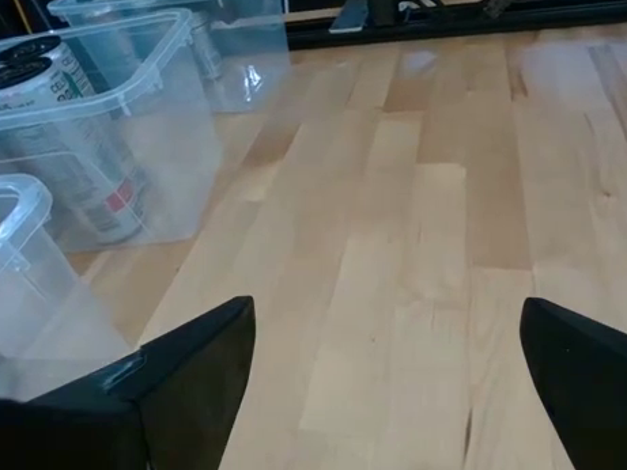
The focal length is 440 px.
Input: What's the 3D distance the surface at (294, 260) to the surface at (321, 223) in centimetres? Answer in JSON.
Output: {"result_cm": 4.6}
Input: distance camera the surface at (242, 113)
[centimetres] Answer in JSON.
Output: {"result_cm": 56.7}
Input: For this image, determine the depth of the surface at (321, 223). [centimetres] Answer in JSON.
Output: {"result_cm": 38.8}
Input: Please report the distance between the lens and the surface at (294, 260). [centimetres] Answer in JSON.
Output: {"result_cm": 36.2}
